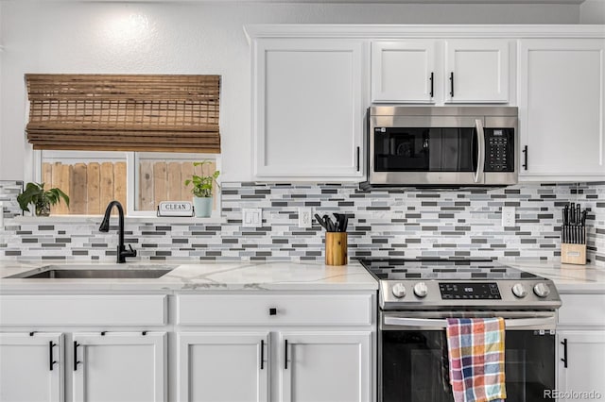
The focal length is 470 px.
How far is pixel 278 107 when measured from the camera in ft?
7.73

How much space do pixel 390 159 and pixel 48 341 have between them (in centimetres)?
175

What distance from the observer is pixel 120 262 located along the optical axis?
8.48 feet

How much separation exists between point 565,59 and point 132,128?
2.33 m

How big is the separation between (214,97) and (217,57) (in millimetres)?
237

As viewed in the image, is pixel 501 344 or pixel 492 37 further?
pixel 492 37

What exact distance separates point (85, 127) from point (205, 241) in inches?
36.8

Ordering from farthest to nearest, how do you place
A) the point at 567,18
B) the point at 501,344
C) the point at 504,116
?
the point at 567,18, the point at 504,116, the point at 501,344

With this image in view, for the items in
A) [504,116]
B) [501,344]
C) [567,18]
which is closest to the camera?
[501,344]

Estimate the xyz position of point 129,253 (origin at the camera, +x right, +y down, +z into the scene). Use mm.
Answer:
(-956, 291, 2605)

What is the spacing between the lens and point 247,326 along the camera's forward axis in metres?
2.04

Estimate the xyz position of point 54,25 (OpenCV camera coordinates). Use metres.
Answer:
(-1.42, -1.01, 2.70)

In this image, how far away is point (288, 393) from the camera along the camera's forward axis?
2037 millimetres

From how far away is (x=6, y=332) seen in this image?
202 cm

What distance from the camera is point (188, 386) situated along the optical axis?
204 centimetres

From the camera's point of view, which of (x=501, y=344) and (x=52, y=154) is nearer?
(x=501, y=344)

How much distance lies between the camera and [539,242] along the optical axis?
107 inches

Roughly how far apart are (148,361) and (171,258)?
0.79 meters

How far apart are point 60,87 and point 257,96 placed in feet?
3.98

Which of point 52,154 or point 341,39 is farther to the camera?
point 52,154

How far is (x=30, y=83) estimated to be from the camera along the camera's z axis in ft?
8.80

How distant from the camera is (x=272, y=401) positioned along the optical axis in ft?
6.71

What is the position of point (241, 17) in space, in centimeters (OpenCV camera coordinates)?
(-35, -106, 271)
